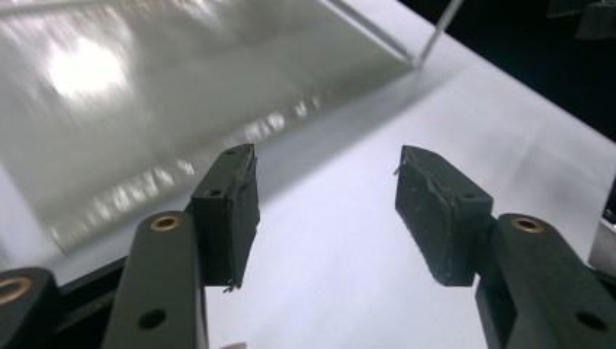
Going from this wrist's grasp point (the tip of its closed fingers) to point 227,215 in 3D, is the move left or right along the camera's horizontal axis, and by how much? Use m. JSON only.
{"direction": "left", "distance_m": 0.025}

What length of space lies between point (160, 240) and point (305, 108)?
10.76 inches

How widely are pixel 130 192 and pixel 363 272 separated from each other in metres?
0.180

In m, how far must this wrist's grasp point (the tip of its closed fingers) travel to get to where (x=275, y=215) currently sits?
0.146

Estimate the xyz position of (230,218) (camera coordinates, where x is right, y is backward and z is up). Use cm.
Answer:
(-2.0, -7.9, -1.1)

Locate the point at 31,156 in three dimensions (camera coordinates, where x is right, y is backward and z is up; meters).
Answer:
(-0.196, -0.221, 0.013)

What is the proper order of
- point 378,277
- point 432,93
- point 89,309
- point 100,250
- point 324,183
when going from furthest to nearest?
point 432,93, point 324,183, point 378,277, point 100,250, point 89,309

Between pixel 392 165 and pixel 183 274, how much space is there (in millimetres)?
278

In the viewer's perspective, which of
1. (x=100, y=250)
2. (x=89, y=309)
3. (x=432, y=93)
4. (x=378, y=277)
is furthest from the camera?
(x=432, y=93)

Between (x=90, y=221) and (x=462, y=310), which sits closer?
(x=90, y=221)

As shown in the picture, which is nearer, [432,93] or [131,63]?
[131,63]

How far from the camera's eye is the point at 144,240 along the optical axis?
0.224 feet

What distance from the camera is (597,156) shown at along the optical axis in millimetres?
427

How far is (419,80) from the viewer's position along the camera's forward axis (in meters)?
0.424

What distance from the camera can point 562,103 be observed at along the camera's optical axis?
56.4 centimetres

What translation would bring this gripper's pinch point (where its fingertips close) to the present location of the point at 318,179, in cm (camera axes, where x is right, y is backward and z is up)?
(0.5, -17.1, -0.9)

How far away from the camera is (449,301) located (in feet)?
0.793

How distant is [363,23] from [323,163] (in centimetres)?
29.4

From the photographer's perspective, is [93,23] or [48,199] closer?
[48,199]

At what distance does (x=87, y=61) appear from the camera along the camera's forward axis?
0.942ft

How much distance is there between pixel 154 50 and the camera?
1.051ft

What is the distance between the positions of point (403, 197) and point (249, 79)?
0.866 ft

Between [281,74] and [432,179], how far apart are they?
29.2 cm

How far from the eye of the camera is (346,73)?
38.6 centimetres

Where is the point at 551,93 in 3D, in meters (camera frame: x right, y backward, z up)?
(0.444, -0.571, 0.148)

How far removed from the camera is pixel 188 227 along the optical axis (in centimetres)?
7.3

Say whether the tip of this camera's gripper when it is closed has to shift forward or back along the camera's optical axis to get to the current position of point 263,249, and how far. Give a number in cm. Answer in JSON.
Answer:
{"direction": "forward", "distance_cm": 12.0}
